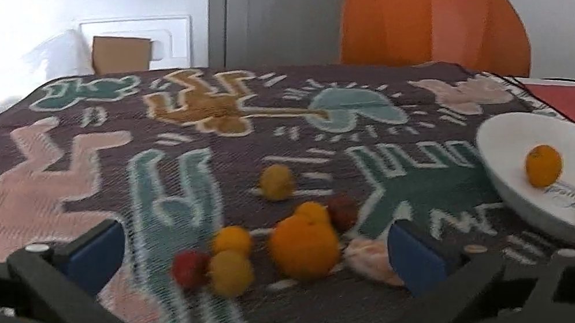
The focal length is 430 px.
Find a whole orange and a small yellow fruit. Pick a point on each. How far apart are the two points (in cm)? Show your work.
Whole orange: at (303, 248), depth ≈ 24.2 cm
Small yellow fruit: at (233, 237), depth ≈ 25.5 cm
Gap in the image plane ≈ 4.2 cm
Depth gap = 25.5 - 24.2 = 1.3 cm
Distance = √(gap in the image plane² + depth gap²) = √(4.2² + 1.3²) = 4.4 cm
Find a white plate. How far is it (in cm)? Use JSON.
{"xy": [505, 139], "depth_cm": 36.6}
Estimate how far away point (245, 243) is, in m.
0.254
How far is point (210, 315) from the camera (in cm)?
22.1
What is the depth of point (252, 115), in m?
0.444
